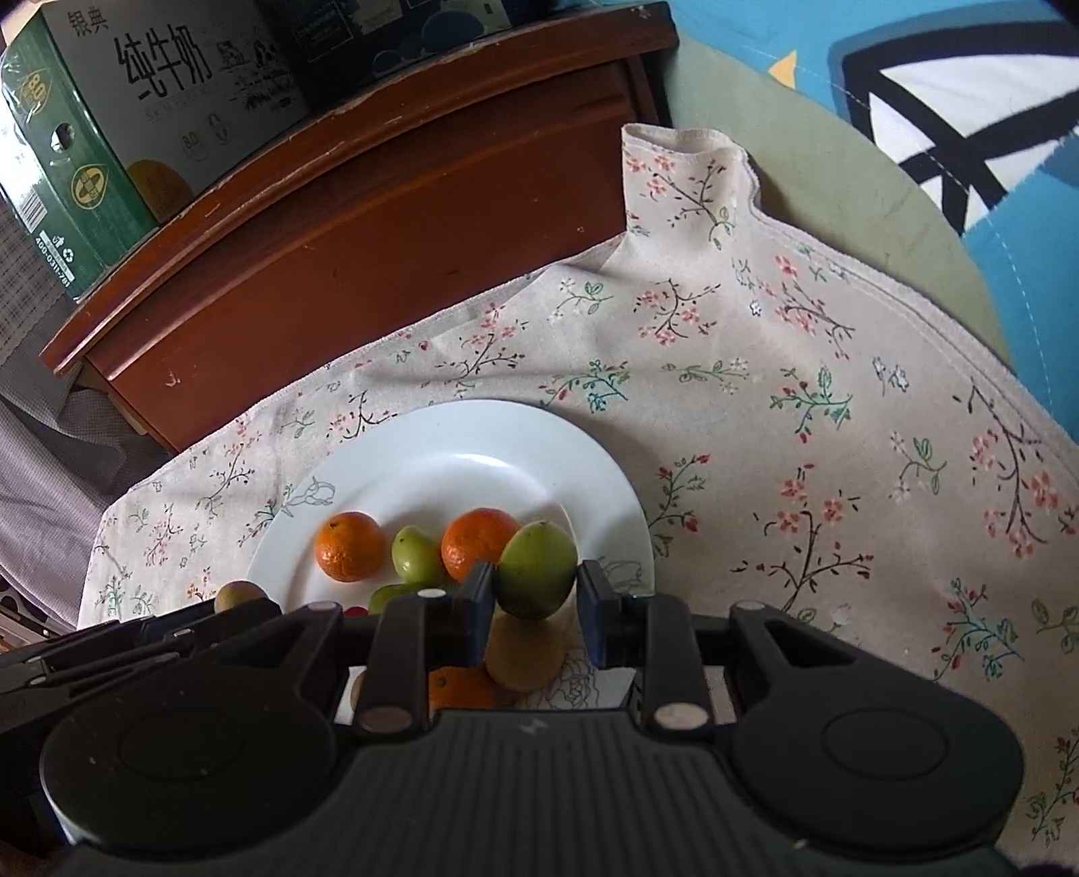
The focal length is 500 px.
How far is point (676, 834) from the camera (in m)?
0.04
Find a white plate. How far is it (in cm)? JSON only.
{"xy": [432, 464], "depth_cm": 25.3}
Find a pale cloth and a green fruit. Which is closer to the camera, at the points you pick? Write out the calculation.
Pale cloth: pixel (822, 448), depth: about 19.3 cm
Green fruit: pixel (537, 564), depth: about 13.7 cm
Depths: 13.7 < 19.3
Closer: green fruit
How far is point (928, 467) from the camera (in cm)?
14.2
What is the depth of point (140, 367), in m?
0.29
